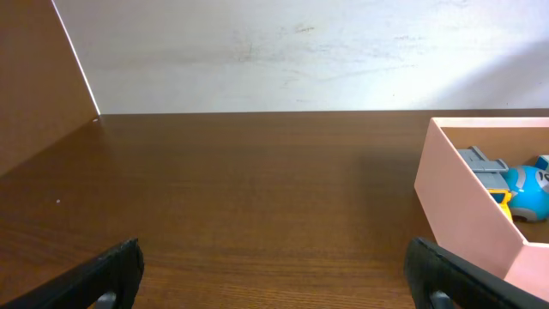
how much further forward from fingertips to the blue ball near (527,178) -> ~17.8 cm
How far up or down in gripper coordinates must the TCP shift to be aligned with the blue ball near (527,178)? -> 7.7 cm down
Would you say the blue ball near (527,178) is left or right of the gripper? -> right
